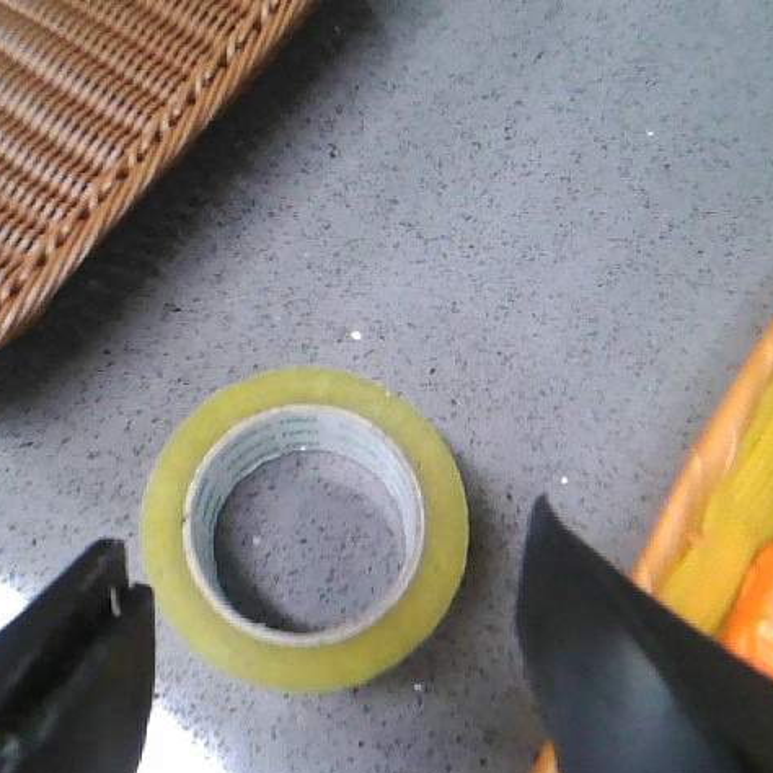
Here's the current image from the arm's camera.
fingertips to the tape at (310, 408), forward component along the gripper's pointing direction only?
0.168 meters

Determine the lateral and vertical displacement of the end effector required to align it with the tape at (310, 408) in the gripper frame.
0.006 meters left, then 0.043 meters down

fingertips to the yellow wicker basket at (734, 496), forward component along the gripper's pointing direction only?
0.147 meters

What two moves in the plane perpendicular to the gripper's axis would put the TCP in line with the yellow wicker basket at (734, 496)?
0.139 meters right, then 0.066 meters down

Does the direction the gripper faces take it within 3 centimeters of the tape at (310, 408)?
no

